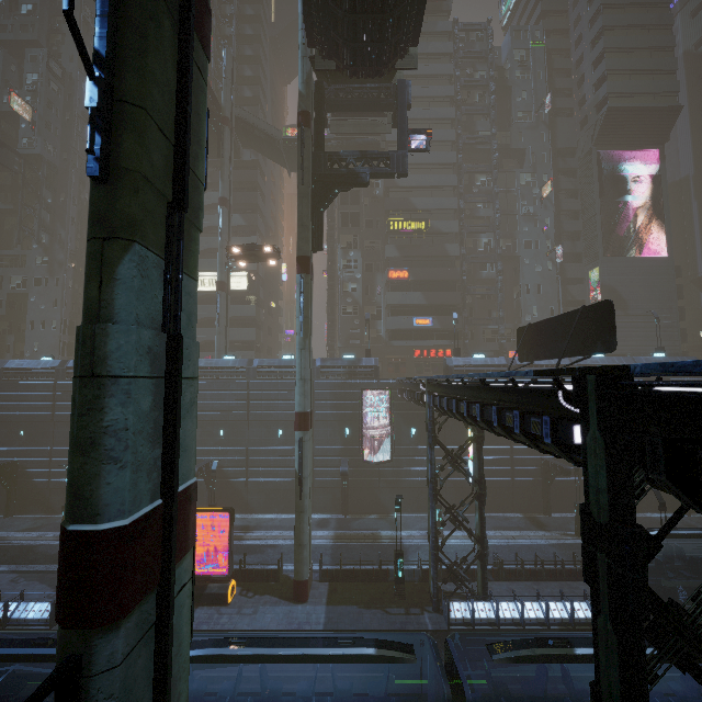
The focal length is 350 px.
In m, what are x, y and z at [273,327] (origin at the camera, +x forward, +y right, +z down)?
(55.50, -12.23, -3.73)

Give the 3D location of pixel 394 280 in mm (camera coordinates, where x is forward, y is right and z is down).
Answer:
(42906, 5296, -8648)

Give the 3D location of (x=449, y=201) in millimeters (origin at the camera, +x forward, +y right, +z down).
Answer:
(43781, 12245, -18675)

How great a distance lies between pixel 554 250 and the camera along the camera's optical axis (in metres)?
44.5

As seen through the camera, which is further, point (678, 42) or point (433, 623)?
point (678, 42)

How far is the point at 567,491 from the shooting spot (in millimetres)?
31672

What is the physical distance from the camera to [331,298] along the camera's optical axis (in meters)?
45.9

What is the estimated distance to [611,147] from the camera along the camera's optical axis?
45812 mm

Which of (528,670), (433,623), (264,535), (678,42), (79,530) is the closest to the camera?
(79,530)

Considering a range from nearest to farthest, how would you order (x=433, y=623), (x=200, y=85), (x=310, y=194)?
(x=200, y=85)
(x=433, y=623)
(x=310, y=194)

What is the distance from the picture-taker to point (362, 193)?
153ft

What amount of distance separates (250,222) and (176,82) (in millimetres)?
43409

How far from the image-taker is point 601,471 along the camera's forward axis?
5.75m

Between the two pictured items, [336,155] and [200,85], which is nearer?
[200,85]

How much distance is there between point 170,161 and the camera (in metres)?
5.39

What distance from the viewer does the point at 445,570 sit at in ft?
63.1

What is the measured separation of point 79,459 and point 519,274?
167ft

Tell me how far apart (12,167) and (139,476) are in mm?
62985

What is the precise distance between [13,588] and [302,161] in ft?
98.4

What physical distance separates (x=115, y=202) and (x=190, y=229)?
5.36 ft

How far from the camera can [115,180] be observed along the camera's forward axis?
4.55m

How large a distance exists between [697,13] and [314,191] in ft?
289

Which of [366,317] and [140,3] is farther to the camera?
[366,317]
